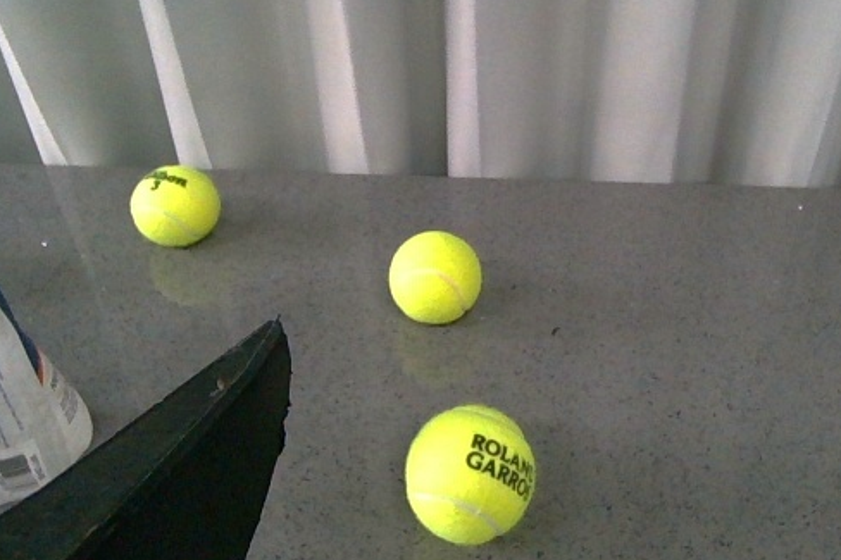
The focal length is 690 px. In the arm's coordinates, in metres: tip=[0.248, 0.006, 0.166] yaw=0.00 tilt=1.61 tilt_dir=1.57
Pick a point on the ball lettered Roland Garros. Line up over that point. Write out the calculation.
Ball lettered Roland Garros: at (469, 472)
Where the gripper would land: below the image
Gap right in the image ≈ -0.031 m
Gap up in the image ≈ 0.150 m
Image right, in the arm's axes = (cos(yaw), sin(yaw)) = (cos(0.00), sin(0.00)) = (1.000, 0.000)
Image up, in the arm's axes = (-sin(yaw), cos(yaw)) = (0.000, 1.000)
Move = gap right × image right + gap up × image up = -0.031 × (1.000, 0.000) + 0.150 × (0.000, 1.000) = (-0.031, 0.150) m
Target = tip + move = (0.248, 0.006) + (-0.031, 0.150) = (0.217, 0.156) m
Length of the move = √((-0.031)² + 0.150²) = 0.153 m
Already lined up (within 0.02 m)? 0.153 ≥ 0.02, so no
